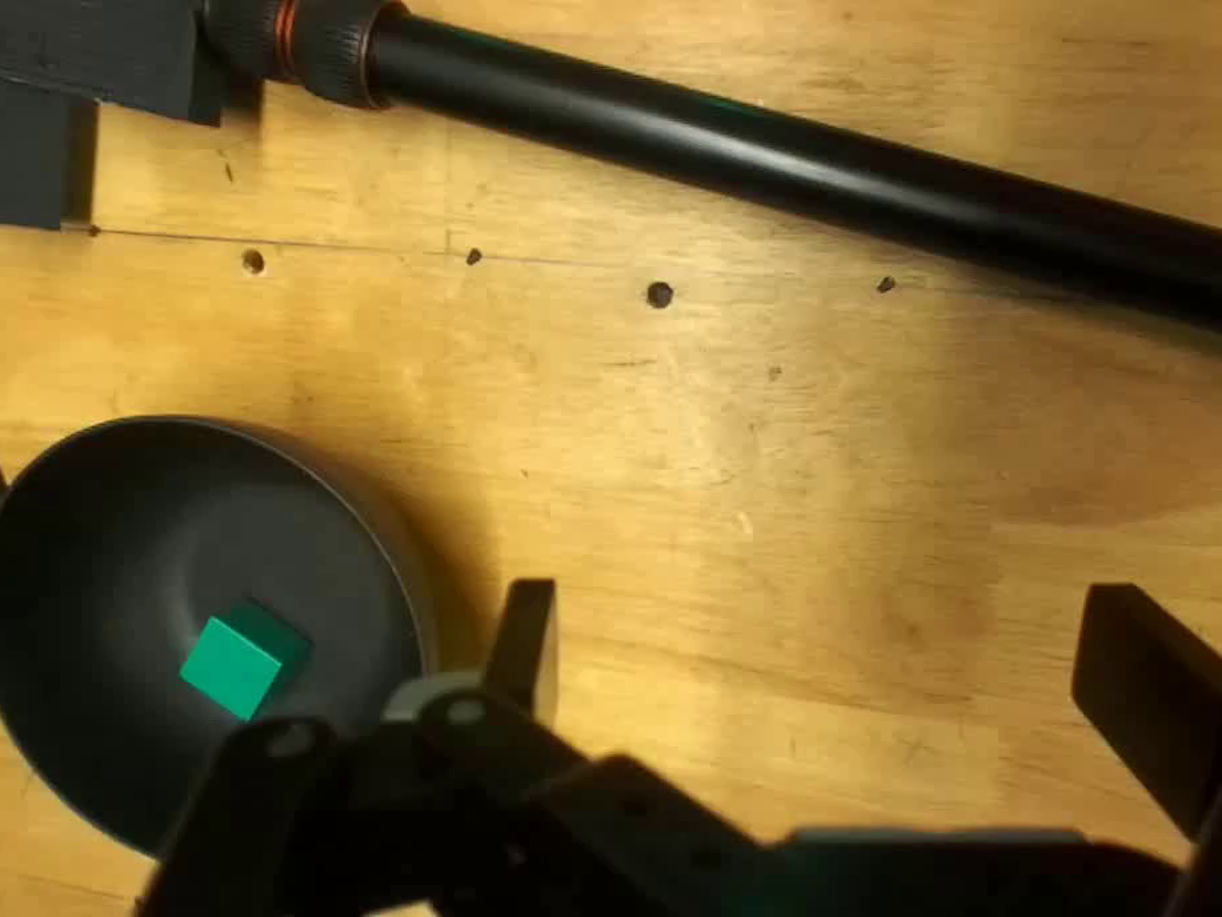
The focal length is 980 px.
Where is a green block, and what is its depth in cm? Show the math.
Location: (247, 657)
Edges: (202, 628), (281, 685)
Apparent span = √((281 - 202)² + (685 - 628)²) = 97 px
Actual span ≈ 3.8 cm
Depth = focal length · actual span / apparent span = 980 · 3.8 / 97 = 38.4 cm
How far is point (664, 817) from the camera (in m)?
0.089
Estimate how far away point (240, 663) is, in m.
0.382
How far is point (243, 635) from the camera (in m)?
0.380
